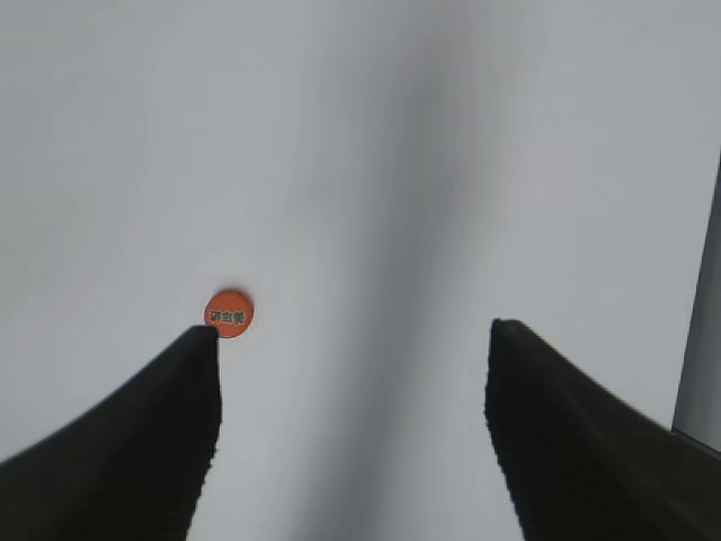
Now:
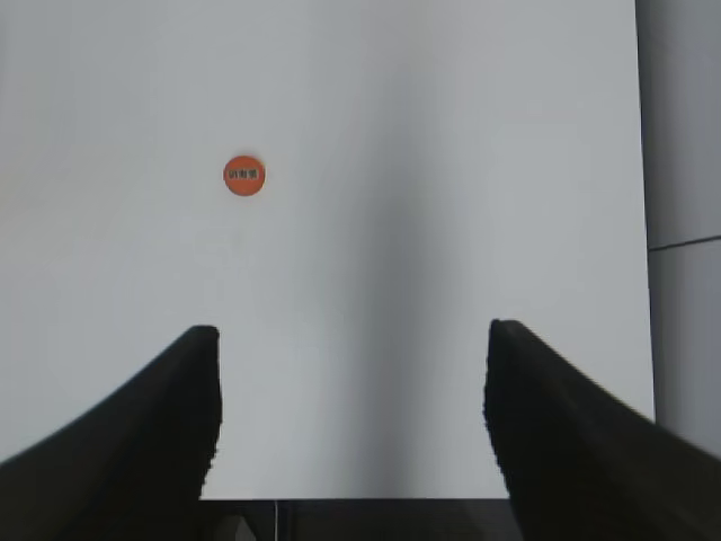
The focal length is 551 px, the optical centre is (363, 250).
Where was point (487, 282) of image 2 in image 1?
[484, 460]
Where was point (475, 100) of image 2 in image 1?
[506, 246]
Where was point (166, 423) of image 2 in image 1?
on the gripper
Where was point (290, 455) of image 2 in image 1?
out of view
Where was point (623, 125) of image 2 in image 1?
[675, 296]
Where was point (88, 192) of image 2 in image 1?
[32, 307]
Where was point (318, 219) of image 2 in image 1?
[300, 366]
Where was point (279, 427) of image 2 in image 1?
out of view
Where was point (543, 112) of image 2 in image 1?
[584, 269]
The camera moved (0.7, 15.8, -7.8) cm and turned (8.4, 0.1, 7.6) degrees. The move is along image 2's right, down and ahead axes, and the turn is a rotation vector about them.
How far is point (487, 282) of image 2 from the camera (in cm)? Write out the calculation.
Same point in image 1: (484, 460)
Lens distortion: small
With the camera's turn undone = (484, 460) rotated by (-8.4, -0.1, -7.6) degrees = (525, 539)
Parallax in y = 539 - 282 = 257 px
Pixels from centre = 539 - 250 = 289 px
Depth = (focal length * move down - pixels from centre * move ahead) / parallax = (551 * 15.8 - 289 * (-7.8)) / 257 = (8705.8 - (-2254.2)) / 257 = 10960 / 257 = 42.6 cm
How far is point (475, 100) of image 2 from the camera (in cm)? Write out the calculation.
Same point in image 1: (506, 246)
Lens distortion: small
With the camera's turn undone = (506, 246) rotated by (-8.4, -0.1, -7.6) degrees = (510, 308)
Parallax in y = 308 - 100 = 208 px
Pixels from centre = 308 - 250 = 58 px
Depth = (focal length * move down - pixels from centre * move ahead) / parallax = (551 * 15.8 - 58 * (-7.8)) / 208 = (8705.8 - (-452.4)) / 208 = 9158.2 / 208 = 44.0 cm
